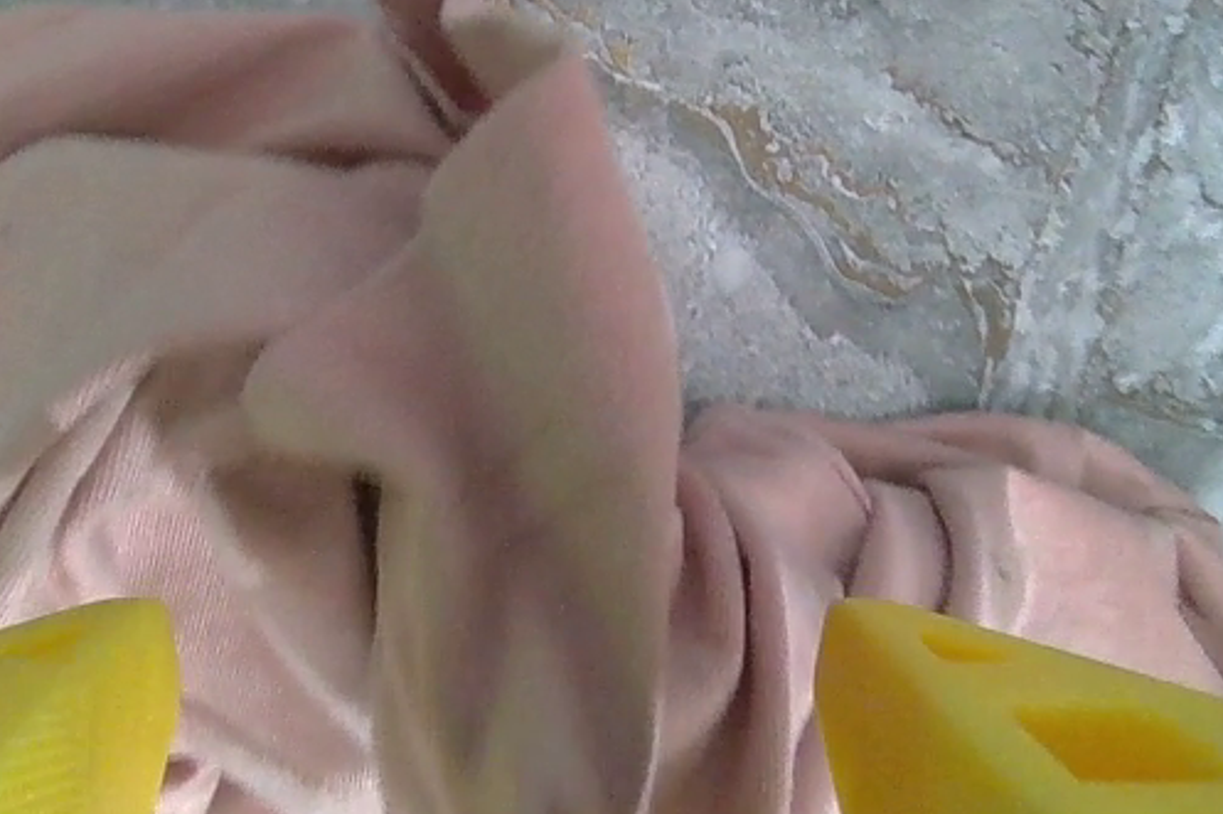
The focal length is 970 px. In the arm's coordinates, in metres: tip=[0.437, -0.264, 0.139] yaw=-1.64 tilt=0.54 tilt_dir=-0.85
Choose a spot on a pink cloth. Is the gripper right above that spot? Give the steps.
Pink cloth: pixel (259, 320)
Where the gripper would land: (340, 492)
Gap right in the picture ≈ -0.013 m
Gap up in the picture ≈ 0.027 m
Picture right, in the arm's axes = (cos(yaw), sin(yaw)) = (cos(-1.64), sin(-1.64)) = (-0.069, -0.998)
Picture up, in the arm's axes = (-sin(yaw), cos(yaw)) = (0.998, -0.069)
Move = gap right * picture right + gap up * picture up = -0.013 * (-0.069, -0.998) + 0.027 * (0.998, -0.069) = (0.028, 0.011) m
New position = tip + move = (0.437, -0.264) + (0.028, 0.011) = (0.465, -0.253) m
Length of the move = sqrt(0.028^2 + 0.011^2) = 0.030 m
Lined up (within 0.02 m)? 0.030 >= 0.02, so no
